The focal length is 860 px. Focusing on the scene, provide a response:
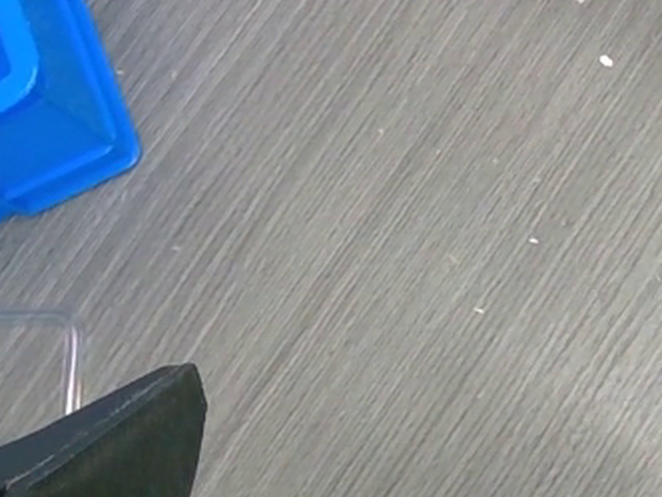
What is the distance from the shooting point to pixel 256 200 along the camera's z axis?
366 millimetres

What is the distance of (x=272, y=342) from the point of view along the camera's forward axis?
349 millimetres

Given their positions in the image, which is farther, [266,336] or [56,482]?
[266,336]

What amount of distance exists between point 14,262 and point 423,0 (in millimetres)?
205

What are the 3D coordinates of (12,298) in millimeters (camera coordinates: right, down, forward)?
(-131, 21, 383)

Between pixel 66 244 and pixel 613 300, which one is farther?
pixel 66 244

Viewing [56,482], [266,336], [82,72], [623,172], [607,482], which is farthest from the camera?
[82,72]

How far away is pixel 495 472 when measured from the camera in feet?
1.033

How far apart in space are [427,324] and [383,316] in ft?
0.059

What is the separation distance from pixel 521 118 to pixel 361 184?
0.230 feet

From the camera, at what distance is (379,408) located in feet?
1.089

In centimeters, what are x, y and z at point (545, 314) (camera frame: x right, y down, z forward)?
(8.3, 2.5, 32.4)

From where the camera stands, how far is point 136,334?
365 mm

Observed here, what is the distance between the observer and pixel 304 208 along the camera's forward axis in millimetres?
359

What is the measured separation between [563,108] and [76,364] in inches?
8.80

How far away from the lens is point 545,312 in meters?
0.324

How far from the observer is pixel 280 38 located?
38.1 cm

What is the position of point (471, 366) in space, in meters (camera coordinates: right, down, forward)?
(0.055, 0.045, 0.326)

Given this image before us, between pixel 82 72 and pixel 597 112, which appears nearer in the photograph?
pixel 597 112

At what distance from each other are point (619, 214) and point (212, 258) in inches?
6.51

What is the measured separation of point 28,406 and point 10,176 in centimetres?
9.3

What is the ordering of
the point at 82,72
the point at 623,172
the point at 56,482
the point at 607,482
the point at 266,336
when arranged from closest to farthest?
the point at 56,482 → the point at 607,482 → the point at 623,172 → the point at 266,336 → the point at 82,72

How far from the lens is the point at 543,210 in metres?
0.333
